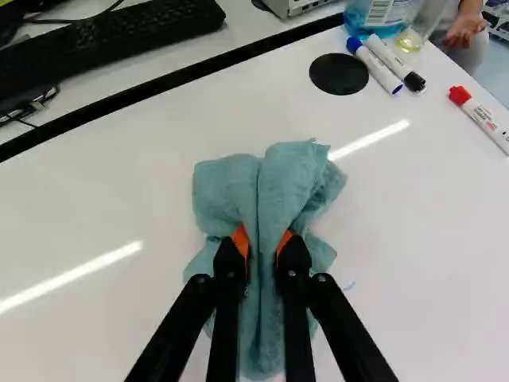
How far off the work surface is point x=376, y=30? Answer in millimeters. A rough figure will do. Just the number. 17
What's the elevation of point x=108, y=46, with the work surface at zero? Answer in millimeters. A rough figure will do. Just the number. 27
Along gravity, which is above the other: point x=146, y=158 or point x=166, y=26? point x=166, y=26
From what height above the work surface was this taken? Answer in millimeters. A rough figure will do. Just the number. 213
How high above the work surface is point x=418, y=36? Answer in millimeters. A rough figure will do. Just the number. 19
